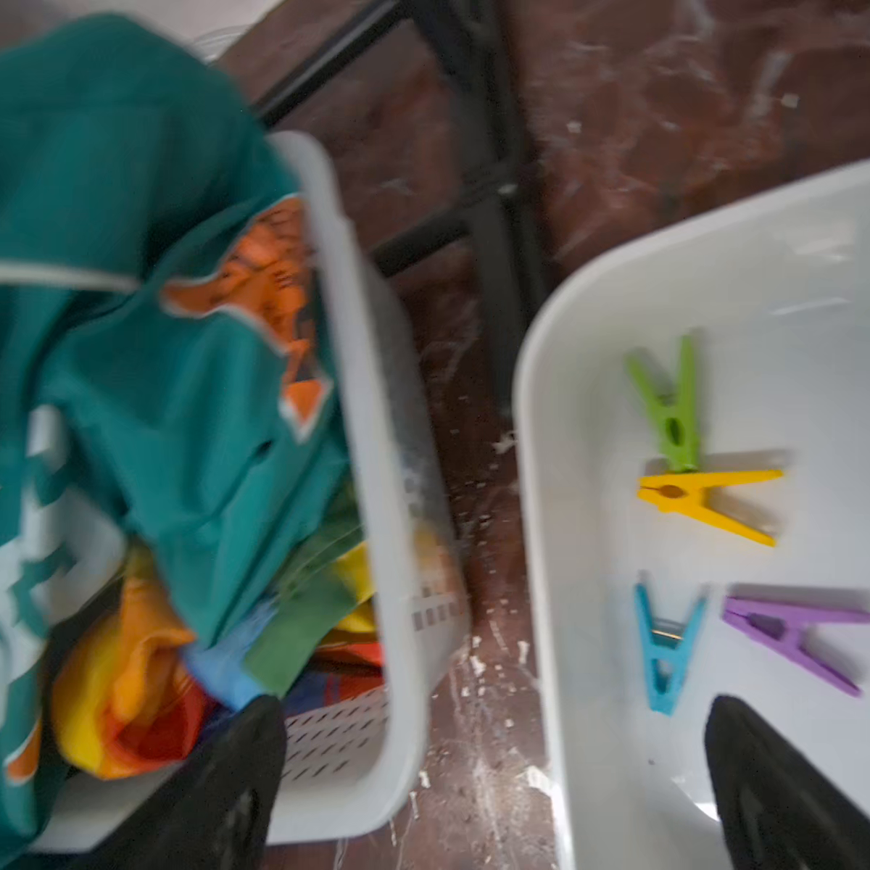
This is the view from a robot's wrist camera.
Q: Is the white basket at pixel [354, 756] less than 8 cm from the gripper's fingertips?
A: no
